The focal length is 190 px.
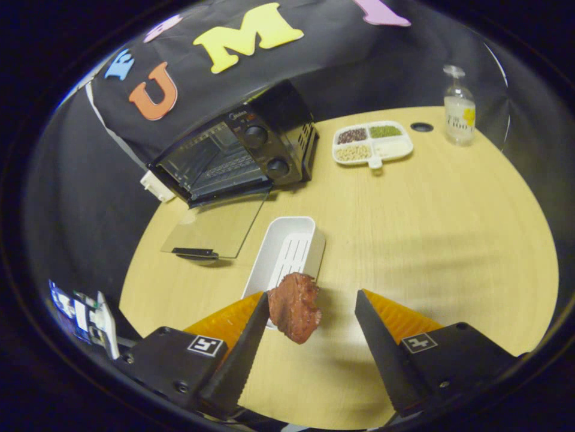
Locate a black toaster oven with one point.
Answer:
(241, 150)

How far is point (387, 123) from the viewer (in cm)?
36.4

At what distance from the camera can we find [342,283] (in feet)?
0.694

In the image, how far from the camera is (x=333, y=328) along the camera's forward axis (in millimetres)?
177

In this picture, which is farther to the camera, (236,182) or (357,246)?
(236,182)

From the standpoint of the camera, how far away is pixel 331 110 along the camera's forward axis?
570 millimetres

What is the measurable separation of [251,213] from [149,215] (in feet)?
2.464

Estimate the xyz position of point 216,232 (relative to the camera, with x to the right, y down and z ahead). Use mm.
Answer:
(-160, 41, 411)

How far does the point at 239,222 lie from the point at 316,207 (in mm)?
169

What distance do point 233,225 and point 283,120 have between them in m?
0.257

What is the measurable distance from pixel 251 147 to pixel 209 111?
23.09 inches

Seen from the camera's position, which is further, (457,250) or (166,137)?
(166,137)

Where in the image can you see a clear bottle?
(459,108)

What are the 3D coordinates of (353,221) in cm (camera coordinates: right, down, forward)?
(9.5, 0.9, 26.7)

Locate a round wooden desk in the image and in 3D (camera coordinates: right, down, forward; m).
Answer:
(433, 240), at (0.178, 0.034, 0.186)

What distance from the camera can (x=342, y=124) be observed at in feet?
1.589

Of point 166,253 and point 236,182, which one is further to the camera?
point 166,253

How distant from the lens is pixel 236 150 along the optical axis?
1.836 feet

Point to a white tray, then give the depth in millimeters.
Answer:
(286,252), 279 millimeters

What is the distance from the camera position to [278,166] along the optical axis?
0.314 meters

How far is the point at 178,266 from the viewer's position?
40.4 centimetres
